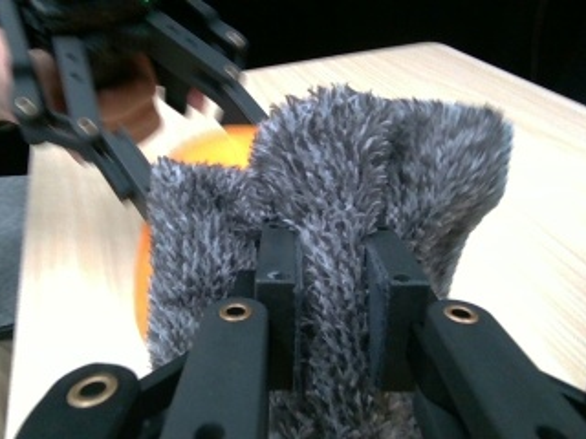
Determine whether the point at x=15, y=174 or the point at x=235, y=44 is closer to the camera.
the point at x=235, y=44

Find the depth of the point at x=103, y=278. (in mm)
267 millimetres

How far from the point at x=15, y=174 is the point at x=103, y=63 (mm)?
1264 millimetres

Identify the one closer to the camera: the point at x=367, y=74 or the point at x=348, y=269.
the point at x=348, y=269

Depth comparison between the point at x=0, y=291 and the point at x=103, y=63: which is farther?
the point at x=0, y=291

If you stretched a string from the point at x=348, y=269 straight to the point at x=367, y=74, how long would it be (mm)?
515 millimetres

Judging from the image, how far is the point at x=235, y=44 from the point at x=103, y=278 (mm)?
178 millimetres

